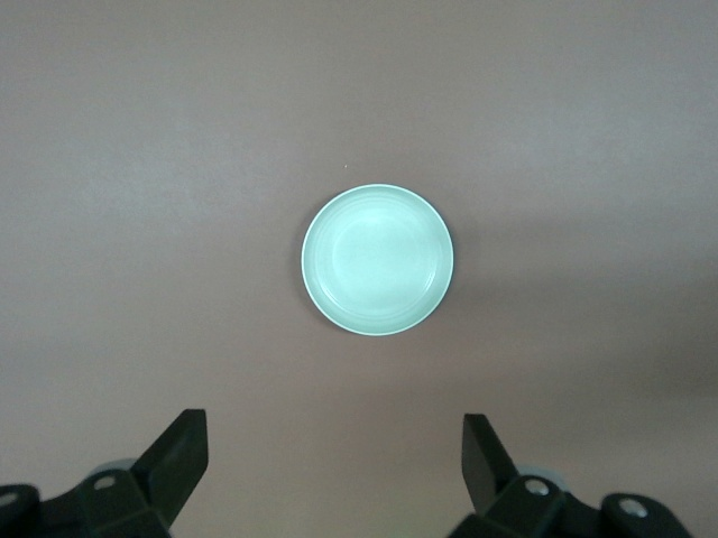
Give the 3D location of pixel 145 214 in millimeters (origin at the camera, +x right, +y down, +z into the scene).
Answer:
(-263, -73, 526)

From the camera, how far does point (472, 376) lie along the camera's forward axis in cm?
55.8

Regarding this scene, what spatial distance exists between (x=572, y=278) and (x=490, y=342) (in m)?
0.128

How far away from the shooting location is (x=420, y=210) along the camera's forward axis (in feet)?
1.700

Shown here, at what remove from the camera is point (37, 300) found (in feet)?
1.785

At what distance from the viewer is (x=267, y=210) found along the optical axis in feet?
1.731

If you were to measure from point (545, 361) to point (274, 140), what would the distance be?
0.434 meters

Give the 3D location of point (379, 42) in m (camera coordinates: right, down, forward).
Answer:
(0.020, -0.267, 0.496)

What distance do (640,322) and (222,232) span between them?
53.4 cm

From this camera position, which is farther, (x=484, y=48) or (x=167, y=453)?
(x=484, y=48)

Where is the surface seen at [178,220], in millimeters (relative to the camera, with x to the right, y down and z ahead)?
(-223, -66, 527)

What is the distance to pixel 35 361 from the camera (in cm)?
55.6

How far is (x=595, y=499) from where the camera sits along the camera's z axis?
62.2 cm

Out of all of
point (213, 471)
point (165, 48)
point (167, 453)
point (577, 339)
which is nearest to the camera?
point (167, 453)

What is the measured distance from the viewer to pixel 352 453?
57.4 cm

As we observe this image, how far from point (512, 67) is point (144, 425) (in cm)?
64.3

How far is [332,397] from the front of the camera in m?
0.563

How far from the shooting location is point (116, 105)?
1.662 feet

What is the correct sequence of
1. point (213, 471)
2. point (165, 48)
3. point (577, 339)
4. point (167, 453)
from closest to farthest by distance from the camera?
point (167, 453), point (165, 48), point (577, 339), point (213, 471)

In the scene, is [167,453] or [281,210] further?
[281,210]

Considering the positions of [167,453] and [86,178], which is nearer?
[167,453]

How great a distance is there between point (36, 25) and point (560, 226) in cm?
65.1

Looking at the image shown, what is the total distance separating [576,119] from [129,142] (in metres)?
0.527
